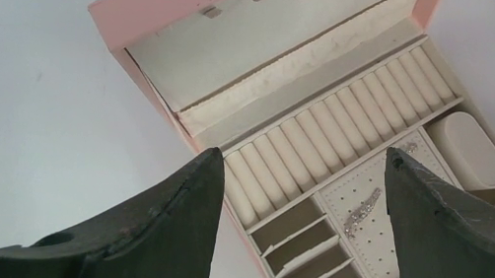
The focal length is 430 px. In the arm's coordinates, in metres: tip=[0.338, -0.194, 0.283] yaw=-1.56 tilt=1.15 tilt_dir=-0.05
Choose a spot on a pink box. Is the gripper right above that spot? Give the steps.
Pink box: at (266, 40)
Where the gripper would land: (272, 193)
Error right in the picture ≈ -0.010 m
Error up in the picture ≈ 0.093 m
Picture right, in the arm's axes = (cos(yaw), sin(yaw)) = (cos(-1.56), sin(-1.56)) = (0.011, -1.000)
Picture up, in the arm's axes = (-sin(yaw), cos(yaw)) = (1.000, 0.011)
Move = error right * picture right + error up * picture up = -0.010 * (0.011, -1.000) + 0.093 * (1.000, 0.011) = (0.093, 0.011) m
Goal = tip + move = (0.338, -0.194) + (0.093, 0.011) = (0.431, -0.183) m
Distance to move = sqrt(0.093^2 + 0.011^2) = 0.094 m
Lined up (within 0.02 m)? 0.094 >= 0.02, so no
